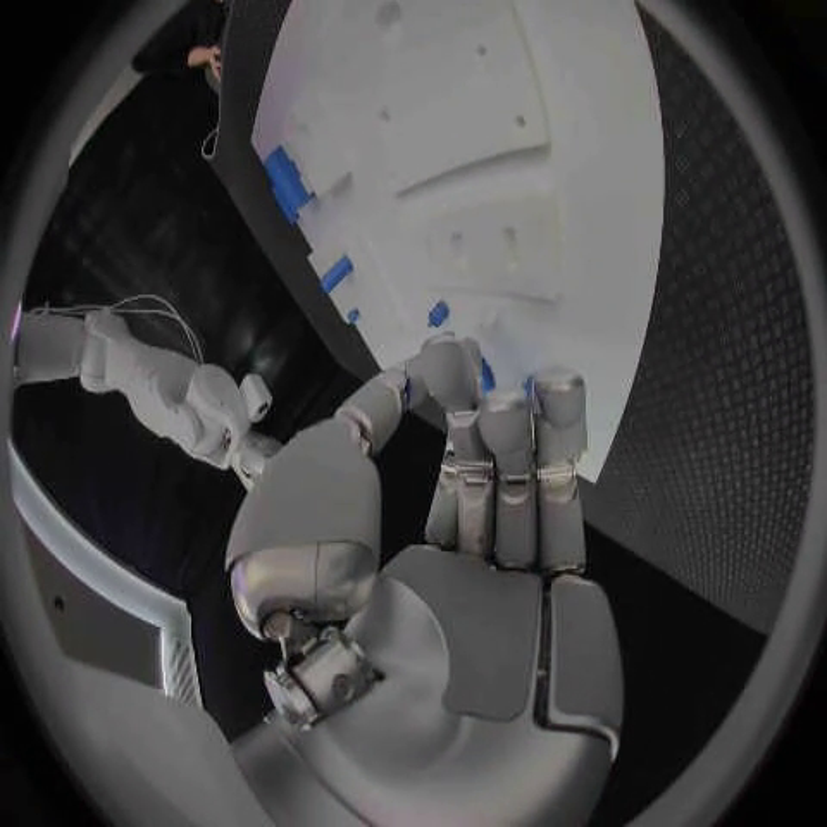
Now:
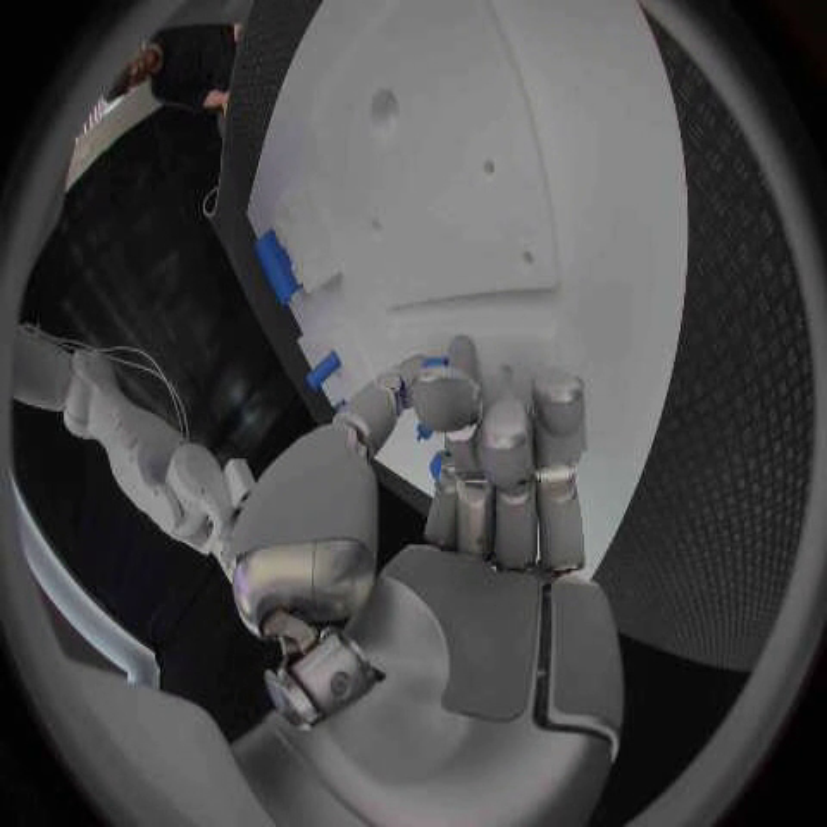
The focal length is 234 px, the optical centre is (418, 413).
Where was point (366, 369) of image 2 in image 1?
[376, 266]
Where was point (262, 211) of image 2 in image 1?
[268, 134]
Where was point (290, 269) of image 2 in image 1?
[299, 181]
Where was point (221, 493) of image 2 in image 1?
[239, 406]
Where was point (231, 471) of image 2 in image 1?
[247, 385]
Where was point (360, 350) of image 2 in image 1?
[371, 248]
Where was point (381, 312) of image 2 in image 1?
[390, 202]
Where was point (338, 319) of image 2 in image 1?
[348, 222]
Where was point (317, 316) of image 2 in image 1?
[327, 225]
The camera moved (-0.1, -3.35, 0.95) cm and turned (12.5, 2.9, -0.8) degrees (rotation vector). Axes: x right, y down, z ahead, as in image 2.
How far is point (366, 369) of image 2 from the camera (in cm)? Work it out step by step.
In image 1: (376, 266)
Lens distortion: too large to triangulate
Depth by eye ≈ 21.6 cm
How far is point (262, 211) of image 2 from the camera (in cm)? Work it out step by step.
In image 1: (268, 134)
Lens distortion: too large to triangulate
Depth by eye ≈ 18.2 cm
